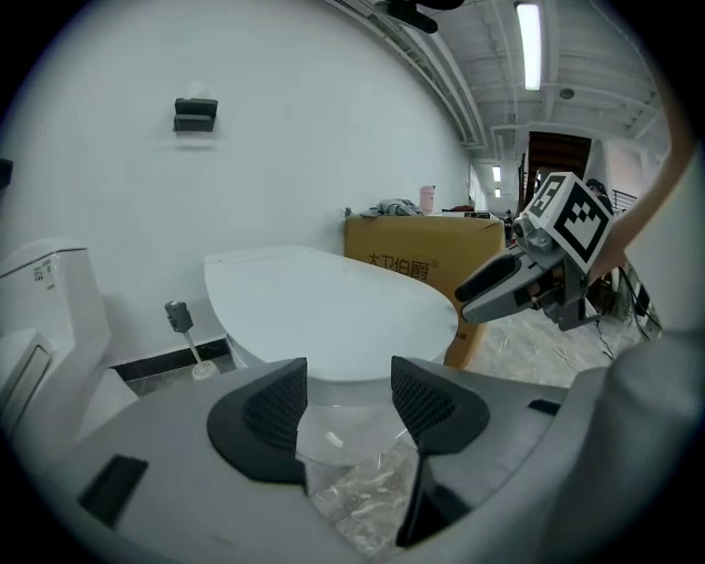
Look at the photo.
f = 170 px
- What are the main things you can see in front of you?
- Two toilets, a brush, a cardboard box, another gripper
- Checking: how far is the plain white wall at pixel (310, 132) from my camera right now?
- approx. 0.710 metres
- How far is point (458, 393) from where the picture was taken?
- approx. 0.047 metres
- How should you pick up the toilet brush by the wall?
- Grip it by its handle, away from the bristle end
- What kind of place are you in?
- An indoor room with a white wall and grey marbled floor
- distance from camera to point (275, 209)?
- approx. 0.724 metres
